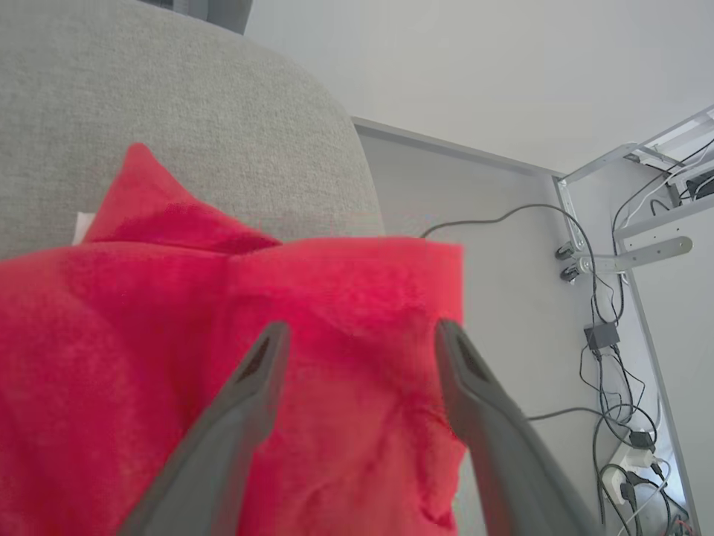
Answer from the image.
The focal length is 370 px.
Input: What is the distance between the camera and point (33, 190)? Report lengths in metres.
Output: 0.172 metres
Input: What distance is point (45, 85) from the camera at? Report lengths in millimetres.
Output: 193 millimetres
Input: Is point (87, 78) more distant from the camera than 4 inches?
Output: yep
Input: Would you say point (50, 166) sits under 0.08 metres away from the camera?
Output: nope
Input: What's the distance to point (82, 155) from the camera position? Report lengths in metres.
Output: 0.190 metres
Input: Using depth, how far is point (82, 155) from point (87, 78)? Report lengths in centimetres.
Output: 5.1 centimetres
